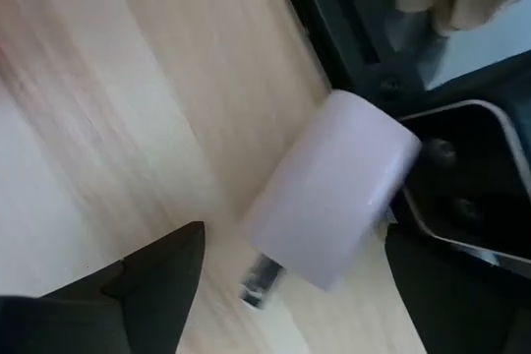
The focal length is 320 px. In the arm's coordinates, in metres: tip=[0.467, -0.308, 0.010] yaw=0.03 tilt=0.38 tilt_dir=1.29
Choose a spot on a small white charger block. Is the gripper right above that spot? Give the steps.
Small white charger block: pixel (319, 206)
Where the gripper would land: (293, 235)
Offset right in the picture ≈ 0.003 m
Offset up in the picture ≈ 0.012 m
Picture right, in the arm's axes = (cos(yaw), sin(yaw)) = (cos(0.03), sin(0.03)) = (1.000, 0.030)
Picture up, in the arm's axes = (-sin(yaw), cos(yaw)) = (-0.030, 1.000)
Move = offset right · picture right + offset up · picture up = 0.003 · (1.000, 0.030) + 0.012 · (-0.030, 1.000) = (0.003, 0.012) m
Target = tip + move = (0.467, -0.308) + (0.003, 0.012) = (0.470, -0.296) m
Distance to move = √(0.003² + 0.012²) = 0.012 m
Lined up (within 0.02 m)? 0.012 < 0.02, so yes
